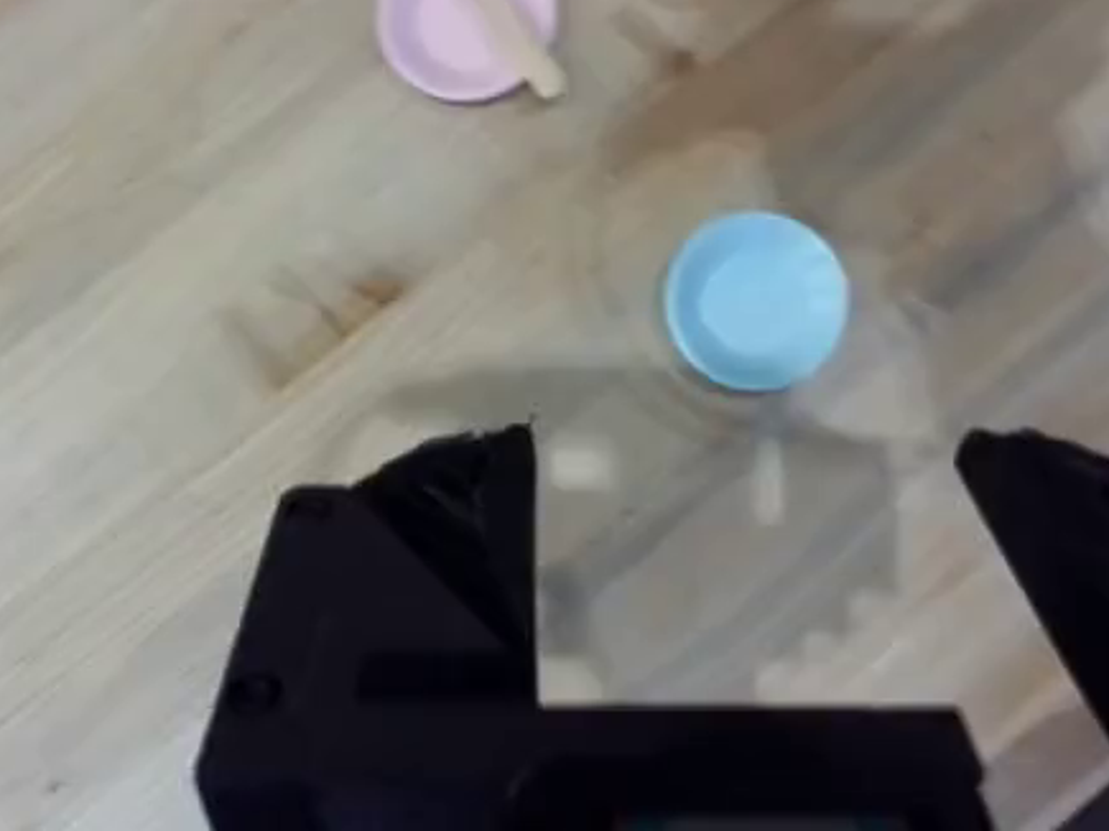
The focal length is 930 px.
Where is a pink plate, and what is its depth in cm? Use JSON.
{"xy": [439, 54], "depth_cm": 42.1}
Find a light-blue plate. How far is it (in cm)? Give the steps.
Location: (758, 291)
Edges: (664, 302), (847, 302)
Span in pixels = 847 - 664 = 183 px
Real span ~ 8.0 cm
Distance = focal length * real span / span in pixels = 930 * 8.0 / 183 = 40.7 cm
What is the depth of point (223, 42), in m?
0.426
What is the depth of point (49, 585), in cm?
40.5
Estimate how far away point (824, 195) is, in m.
0.419
